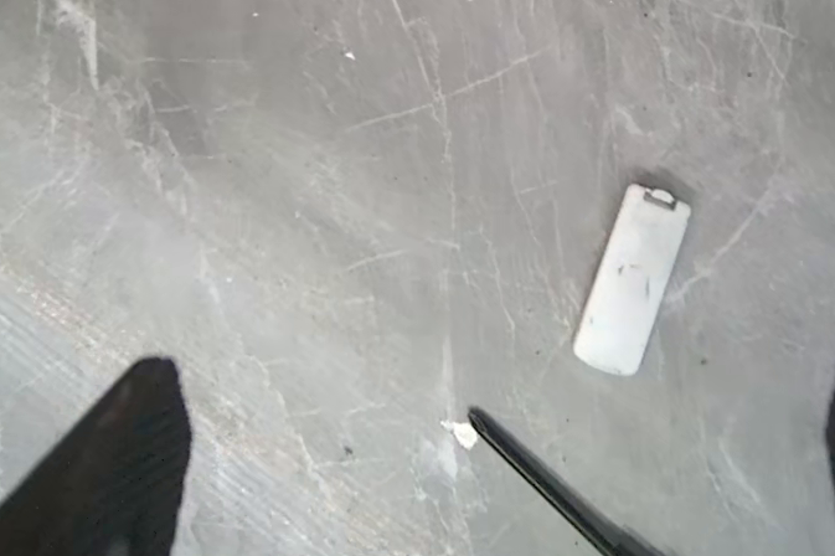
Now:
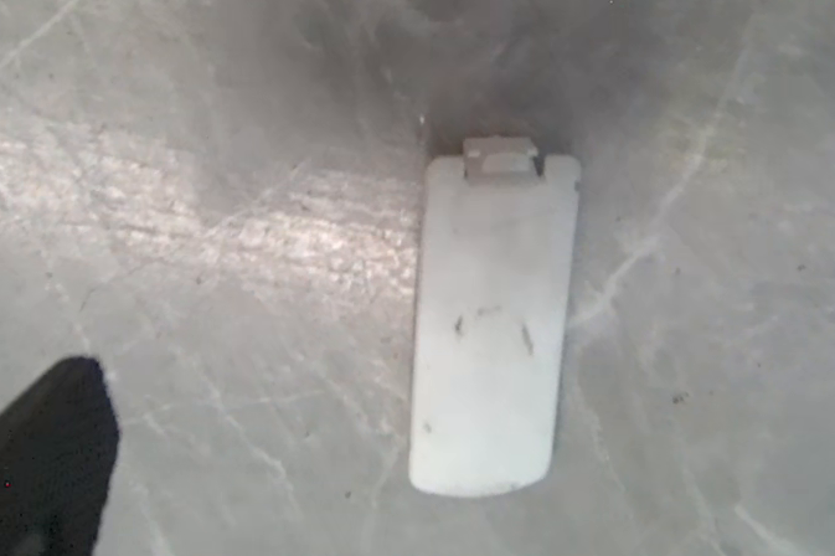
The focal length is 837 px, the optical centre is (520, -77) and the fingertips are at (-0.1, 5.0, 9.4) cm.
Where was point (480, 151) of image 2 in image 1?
[650, 188]
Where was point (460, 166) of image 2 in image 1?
[641, 190]
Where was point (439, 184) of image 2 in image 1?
[630, 195]
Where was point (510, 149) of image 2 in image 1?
[663, 192]
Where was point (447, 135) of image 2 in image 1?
[635, 180]
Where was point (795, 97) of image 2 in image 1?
[787, 221]
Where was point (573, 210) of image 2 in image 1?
[682, 233]
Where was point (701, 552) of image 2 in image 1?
[696, 462]
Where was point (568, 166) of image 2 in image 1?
[685, 210]
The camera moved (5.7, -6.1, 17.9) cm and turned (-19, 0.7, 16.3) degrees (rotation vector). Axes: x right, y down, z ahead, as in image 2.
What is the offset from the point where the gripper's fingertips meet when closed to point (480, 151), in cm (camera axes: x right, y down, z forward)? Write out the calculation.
Same point in image 1: (650, 188)
Lens distortion: small
Corrected for the turn = (650, 188) rotated by (19, -0.7, -16.3) degrees = (662, -138)
Disparity in y = -138 - 151 = -289 px
Pixels from centre = -138 - (-77) = -61 px
Depth = (focal length * move down - pixels from centre * move ahead) / disparity = (837 * (-6.1) - (-61) * 17.9) / (-289) = (-5105.7 - (-1091.9)) / (-289) = -4013.8 / (-289) = 13.9 cm
Right of the camera ~ -0.7 cm
Down from the camera ~ 3.5 cm
Offset = (right, down, depth) - fingertips = (-0.7, 3.5, 13.9) - (-0.1, 5.0, 9.4) = (-0.6, -1.5, 4.5) cm
If I closed now, would that point be between the fingertips? no
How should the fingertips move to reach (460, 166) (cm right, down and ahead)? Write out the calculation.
Same point in image 1: (641, 190)
Lens distortion: small
Corrected for the turn = (641, 190) rotated by (19, -0.7, -16.3) degrees = (655, -134)
Disparity in y = -134 - 166 = -300 px
Pixels from centre = -134 - (-77) = -57 px
Depth = (focal length * move down - pixels from centre * move ahead) / disparity = (837 * (-6.1) - (-57) * 17.9) / (-300) = (-5105.7 - (-1020.3)) / (-300) = -4085.4 / (-300) = 13.6 cm
Right of the camera ~ -1.0 cm
Down from the camera ~ 3.7 cm
Offset = (right, down, depth) - fingertips = (-1.0, 3.7, 13.6) - (-0.1, 5.0, 9.4) = (-0.9, -1.3, 4.2) cm
If I closed now, would that point be between the fingertips? no
